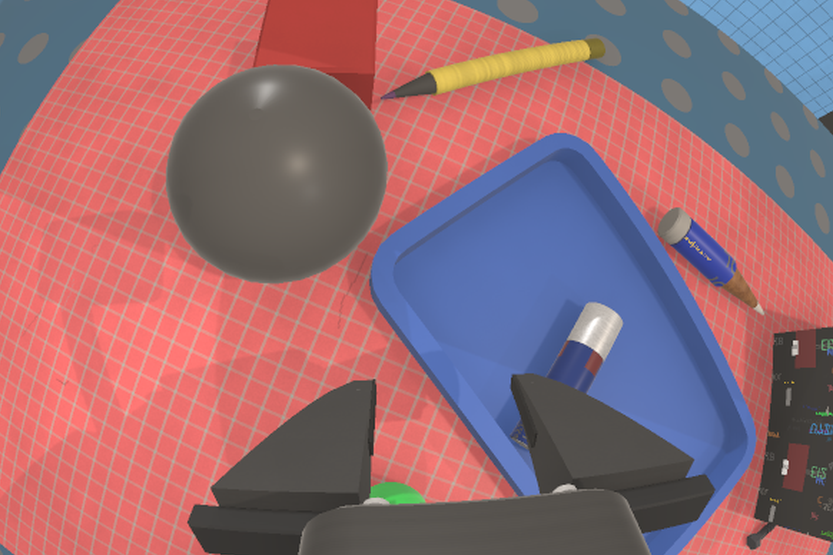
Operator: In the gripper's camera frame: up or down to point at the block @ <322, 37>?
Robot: up
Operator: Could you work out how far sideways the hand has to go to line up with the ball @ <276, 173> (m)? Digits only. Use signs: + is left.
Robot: 0.044
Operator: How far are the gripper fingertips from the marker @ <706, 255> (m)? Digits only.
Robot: 0.157
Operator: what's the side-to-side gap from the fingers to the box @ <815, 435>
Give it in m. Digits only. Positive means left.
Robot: -0.212
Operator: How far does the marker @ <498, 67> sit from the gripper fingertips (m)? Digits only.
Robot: 0.154
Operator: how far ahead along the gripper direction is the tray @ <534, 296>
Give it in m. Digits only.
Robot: 0.060
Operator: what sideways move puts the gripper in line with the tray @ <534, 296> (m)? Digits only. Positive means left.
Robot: -0.044
